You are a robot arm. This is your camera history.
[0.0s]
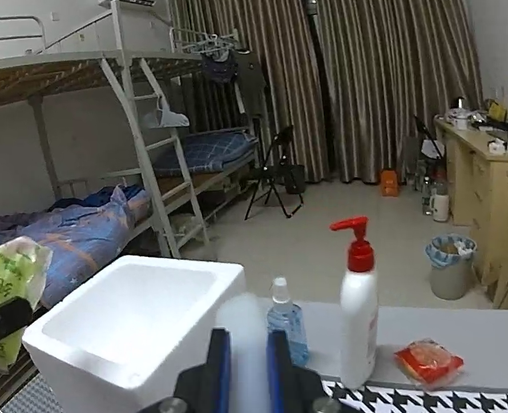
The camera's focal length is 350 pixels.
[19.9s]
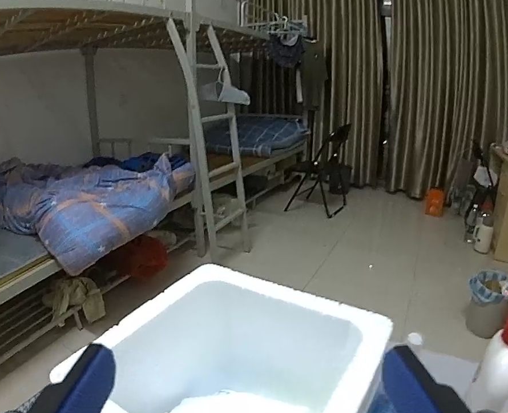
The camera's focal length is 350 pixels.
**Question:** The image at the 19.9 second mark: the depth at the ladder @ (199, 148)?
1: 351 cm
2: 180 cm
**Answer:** 2

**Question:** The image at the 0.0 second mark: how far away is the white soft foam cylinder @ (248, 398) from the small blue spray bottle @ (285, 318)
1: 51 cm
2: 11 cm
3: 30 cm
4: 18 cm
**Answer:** 3

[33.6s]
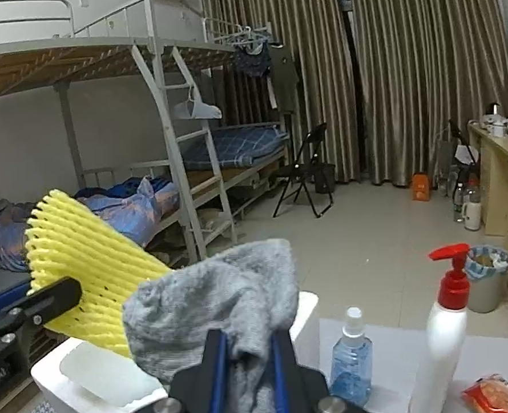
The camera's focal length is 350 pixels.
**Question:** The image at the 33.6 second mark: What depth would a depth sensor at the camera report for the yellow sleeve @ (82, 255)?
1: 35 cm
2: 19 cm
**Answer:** 2

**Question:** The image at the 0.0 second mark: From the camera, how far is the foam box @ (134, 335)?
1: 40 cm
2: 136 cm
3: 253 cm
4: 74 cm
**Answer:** 1

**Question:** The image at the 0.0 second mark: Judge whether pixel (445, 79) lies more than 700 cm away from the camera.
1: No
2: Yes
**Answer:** 1

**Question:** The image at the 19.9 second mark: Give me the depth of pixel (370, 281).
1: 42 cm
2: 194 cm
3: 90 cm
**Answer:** 2

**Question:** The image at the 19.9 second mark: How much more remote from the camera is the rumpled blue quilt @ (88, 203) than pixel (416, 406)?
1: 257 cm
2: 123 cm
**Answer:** 2

